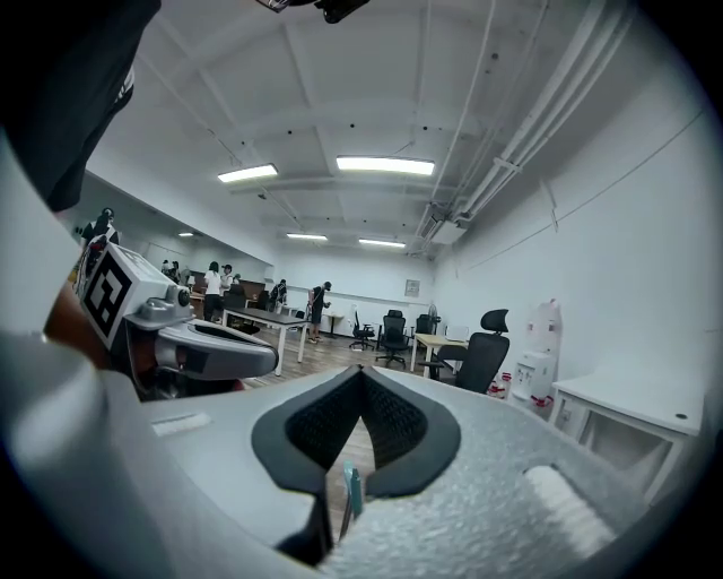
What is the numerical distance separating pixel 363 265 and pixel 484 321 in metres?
4.595

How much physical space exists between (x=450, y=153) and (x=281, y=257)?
19.705 feet

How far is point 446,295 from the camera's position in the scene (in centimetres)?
407.6

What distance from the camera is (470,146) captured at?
5.990ft

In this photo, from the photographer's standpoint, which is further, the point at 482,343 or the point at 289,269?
the point at 289,269

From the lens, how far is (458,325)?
3.200 metres

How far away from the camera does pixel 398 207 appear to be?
3.594 meters

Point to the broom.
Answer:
(353, 490)

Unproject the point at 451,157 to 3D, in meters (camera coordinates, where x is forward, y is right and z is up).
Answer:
(2.141, 1.423, 2.003)

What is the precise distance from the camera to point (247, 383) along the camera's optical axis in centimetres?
162.1

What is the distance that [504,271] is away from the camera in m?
1.973

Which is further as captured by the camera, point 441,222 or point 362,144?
point 441,222

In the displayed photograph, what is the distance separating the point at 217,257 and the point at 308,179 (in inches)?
228.17

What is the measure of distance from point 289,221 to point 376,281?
335.9 cm

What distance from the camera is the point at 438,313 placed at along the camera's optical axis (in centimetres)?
446.2

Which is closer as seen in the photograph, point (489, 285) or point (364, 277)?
point (489, 285)

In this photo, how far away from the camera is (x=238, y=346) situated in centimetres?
11.8

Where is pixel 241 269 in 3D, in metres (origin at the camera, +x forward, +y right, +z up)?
(5.964, -4.776, 0.590)
